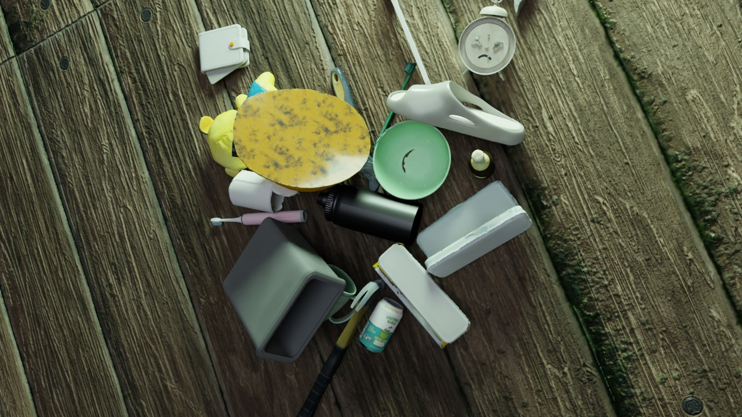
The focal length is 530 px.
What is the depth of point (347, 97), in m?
1.077
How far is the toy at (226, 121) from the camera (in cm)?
112.4
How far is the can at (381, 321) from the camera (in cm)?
105.1
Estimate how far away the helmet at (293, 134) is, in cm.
103.9
